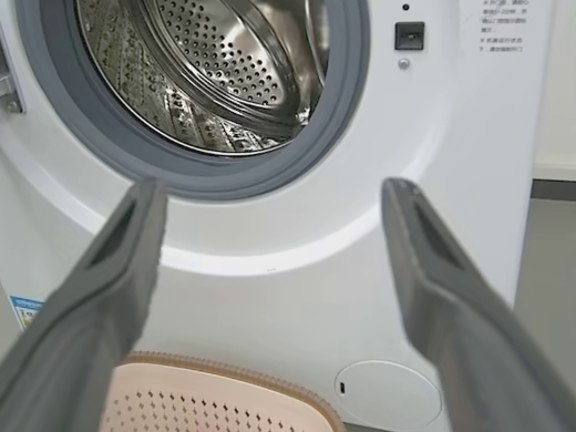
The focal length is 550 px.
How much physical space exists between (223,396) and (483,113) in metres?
0.40

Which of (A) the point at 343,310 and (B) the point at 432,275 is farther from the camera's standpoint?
(A) the point at 343,310

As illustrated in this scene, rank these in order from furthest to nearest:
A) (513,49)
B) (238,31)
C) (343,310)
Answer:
(238,31), (343,310), (513,49)

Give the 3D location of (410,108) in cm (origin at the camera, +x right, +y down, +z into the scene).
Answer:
(10.0, -9.0, 45.1)

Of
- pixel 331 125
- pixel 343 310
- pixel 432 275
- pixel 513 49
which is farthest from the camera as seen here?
pixel 343 310

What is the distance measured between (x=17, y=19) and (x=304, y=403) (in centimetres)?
47.5

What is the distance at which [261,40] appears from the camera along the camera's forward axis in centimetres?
84.9

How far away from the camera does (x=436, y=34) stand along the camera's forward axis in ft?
1.35

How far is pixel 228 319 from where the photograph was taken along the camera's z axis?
0.62 meters

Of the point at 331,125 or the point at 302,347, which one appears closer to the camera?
the point at 331,125

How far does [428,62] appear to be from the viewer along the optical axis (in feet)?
1.40

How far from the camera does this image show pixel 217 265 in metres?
0.59

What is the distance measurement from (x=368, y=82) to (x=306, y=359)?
1.066ft

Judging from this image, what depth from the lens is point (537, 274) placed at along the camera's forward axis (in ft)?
2.96

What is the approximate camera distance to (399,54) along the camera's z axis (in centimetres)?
43.1

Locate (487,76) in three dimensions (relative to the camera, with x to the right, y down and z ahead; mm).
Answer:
(147, -103, 402)

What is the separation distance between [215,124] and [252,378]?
431 millimetres

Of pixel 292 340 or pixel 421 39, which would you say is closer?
pixel 421 39

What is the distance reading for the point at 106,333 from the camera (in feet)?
0.27

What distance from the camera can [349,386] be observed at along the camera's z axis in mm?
631

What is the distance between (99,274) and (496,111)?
1.273 ft

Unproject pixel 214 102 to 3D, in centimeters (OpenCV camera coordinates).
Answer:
(-12.6, -19.1, 90.2)

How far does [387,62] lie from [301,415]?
35.7cm
